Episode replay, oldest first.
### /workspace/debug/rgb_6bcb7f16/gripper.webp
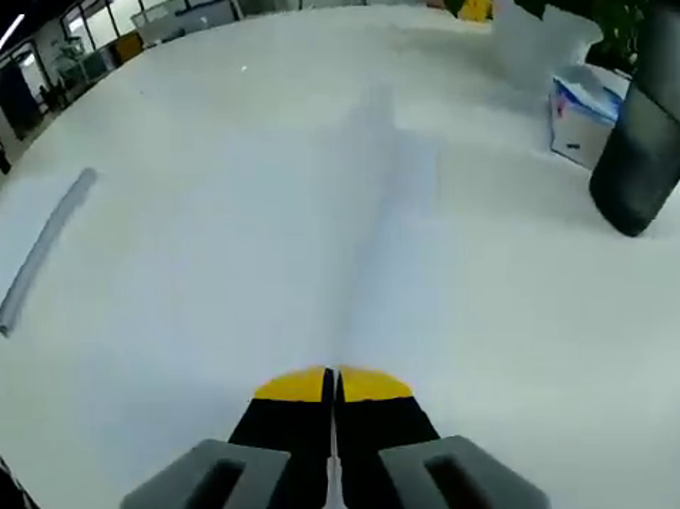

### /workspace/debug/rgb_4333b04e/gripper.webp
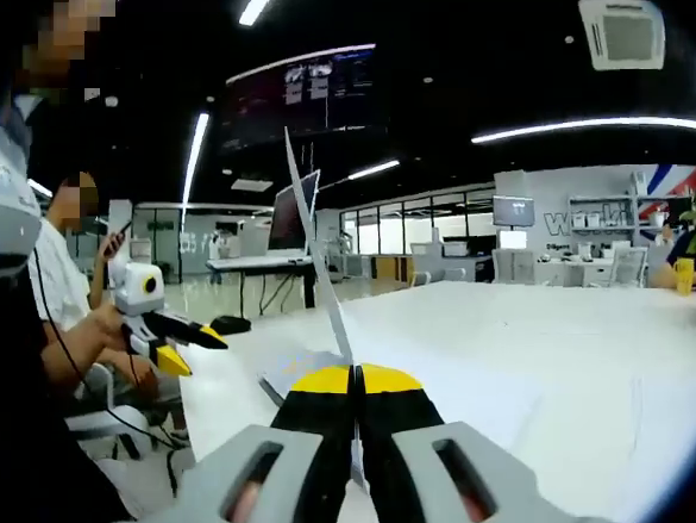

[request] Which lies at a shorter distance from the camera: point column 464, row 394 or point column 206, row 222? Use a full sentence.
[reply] Measured from the camera, the closer of point column 464, row 394 and point column 206, row 222 is point column 464, row 394.
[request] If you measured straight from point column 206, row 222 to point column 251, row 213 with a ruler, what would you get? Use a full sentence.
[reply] Point column 206, row 222 and point column 251, row 213 are 124.3 cm apart.
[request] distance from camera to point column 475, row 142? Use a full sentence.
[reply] The camera's distance to point column 475, row 142 comes out to 323.2 cm.
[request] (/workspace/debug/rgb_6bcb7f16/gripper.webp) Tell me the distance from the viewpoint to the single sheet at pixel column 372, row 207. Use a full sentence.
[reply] From where the picture was taken, the single sheet at pixel column 372, row 207 is about 19.2 cm away.
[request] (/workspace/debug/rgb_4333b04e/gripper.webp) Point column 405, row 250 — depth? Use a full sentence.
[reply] Measured from the camera, point column 405, row 250 is 548.1 cm away.
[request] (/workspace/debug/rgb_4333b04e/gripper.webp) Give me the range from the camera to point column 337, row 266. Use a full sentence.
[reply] Point column 337, row 266 is at a depth of 608.1 cm.
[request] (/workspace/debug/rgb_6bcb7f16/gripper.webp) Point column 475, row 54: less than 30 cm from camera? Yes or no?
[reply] No
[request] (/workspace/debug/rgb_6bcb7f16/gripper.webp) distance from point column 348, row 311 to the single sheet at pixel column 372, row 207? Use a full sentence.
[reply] A straight line from point column 348, row 311 to the single sheet at pixel column 372, row 207 would be 7.4 cm long.
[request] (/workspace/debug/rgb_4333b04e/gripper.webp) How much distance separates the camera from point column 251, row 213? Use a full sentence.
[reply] Relative to the camera, point column 251, row 213 sits at a depth of 567.8 cm.
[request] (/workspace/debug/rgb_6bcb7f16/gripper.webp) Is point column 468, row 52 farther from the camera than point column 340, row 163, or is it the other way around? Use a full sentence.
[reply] Of the pair point column 468, row 52 and point column 340, row 163, the one farther out is point column 468, row 52.
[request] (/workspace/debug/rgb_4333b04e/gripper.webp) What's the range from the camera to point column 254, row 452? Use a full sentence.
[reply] The distance between the lens and point column 254, row 452 is 4.6 cm.
